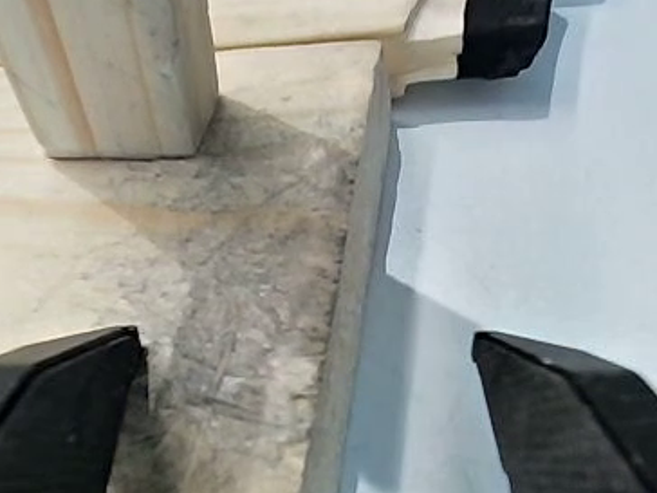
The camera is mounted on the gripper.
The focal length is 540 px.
| the spot at [134, 65]-the spot at [11, 154] closer to camera | spot at [134, 65] |
| the spot at [0, 0] to the spot at [273, 219] dist (cm) | 6.3 |
| distance camera to the spot at [246, 311] (cm) | 9.3 |
| the spot at [396, 161] observed depth (cm) | 14.4 |
| depth reading for the spot at [361, 428] (cm) | 10.4 |
